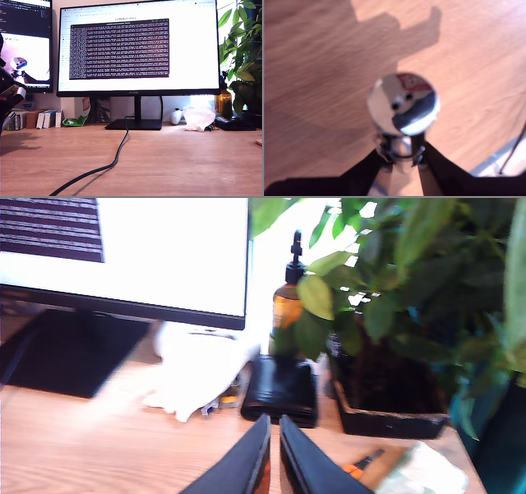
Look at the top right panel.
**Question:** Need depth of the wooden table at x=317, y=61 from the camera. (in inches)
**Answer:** Around 4.1 inches.

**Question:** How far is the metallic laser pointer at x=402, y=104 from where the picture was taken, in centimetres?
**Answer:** Around 6.2 centimetres.

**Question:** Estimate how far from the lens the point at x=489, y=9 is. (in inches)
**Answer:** Around 5.4 inches.

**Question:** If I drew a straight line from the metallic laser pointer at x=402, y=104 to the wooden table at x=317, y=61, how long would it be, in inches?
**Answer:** Around 2.7 inches.

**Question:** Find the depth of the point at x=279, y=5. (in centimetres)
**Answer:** Around 8.3 centimetres.

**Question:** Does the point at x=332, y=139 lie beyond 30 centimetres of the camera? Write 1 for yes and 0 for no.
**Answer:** 0

